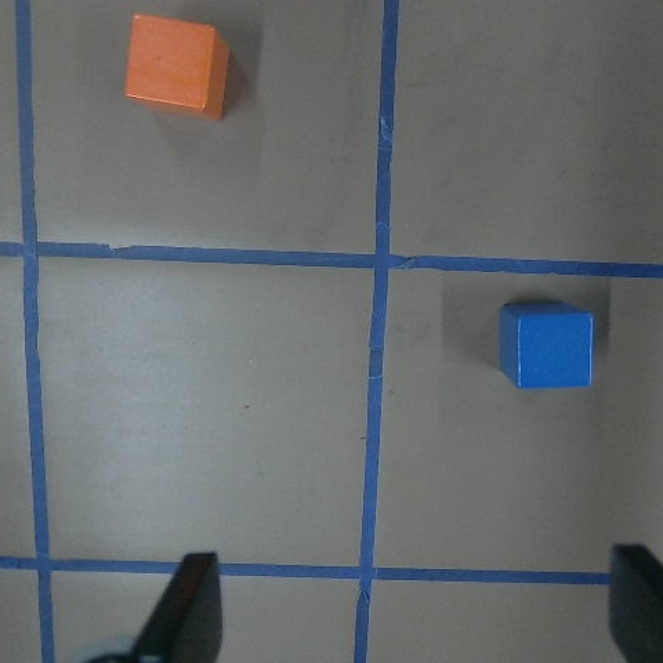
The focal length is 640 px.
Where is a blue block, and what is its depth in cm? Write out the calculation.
Pixel: (546, 337)
Endpoints: (502, 345), (591, 345)
Apparent size = 591 - 502 = 89 px
Actual size: about 5.8 cm
Distance from the camera = focal length * actual size / apparent size = 640 * 5.8 / 89 = 41.7 cm
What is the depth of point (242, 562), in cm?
48.6
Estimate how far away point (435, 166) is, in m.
0.440
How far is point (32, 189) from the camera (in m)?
0.437
